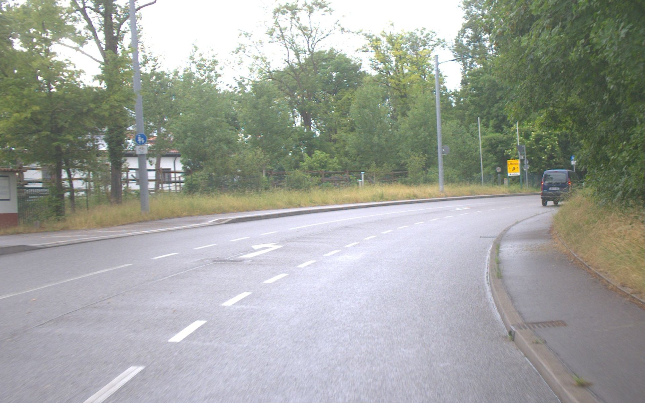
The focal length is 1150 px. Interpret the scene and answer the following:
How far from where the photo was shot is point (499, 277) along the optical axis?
17.0 metres

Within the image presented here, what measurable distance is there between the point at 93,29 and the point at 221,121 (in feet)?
50.7

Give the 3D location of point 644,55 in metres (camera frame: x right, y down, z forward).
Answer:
(3.87, -1.68, 13.73)

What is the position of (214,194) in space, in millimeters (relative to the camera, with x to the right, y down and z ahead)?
(-4738, -131, 51526)

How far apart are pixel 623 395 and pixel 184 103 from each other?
4544 centimetres

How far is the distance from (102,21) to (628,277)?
107ft

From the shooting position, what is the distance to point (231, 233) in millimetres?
29808

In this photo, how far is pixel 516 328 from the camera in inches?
452

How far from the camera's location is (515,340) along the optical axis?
11128 millimetres

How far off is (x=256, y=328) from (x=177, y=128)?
4065 centimetres

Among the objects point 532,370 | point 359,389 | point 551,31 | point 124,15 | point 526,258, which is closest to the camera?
point 359,389

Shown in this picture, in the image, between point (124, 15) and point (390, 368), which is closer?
point (390, 368)

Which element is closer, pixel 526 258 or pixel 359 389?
pixel 359 389

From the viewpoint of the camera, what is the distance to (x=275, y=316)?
1257 centimetres

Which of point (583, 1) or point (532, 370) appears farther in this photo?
point (583, 1)

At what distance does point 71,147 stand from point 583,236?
20.8m

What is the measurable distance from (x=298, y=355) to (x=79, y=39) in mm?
28795

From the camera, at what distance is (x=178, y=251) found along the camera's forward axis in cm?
2292

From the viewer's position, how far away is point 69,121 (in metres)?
35.7

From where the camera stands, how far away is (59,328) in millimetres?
11423

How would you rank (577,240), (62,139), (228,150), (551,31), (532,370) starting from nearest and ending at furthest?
(532,370) < (551,31) < (577,240) < (62,139) < (228,150)

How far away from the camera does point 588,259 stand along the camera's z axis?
694 inches

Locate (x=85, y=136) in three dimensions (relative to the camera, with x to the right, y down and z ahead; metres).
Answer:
(-7.35, -1.89, 35.96)
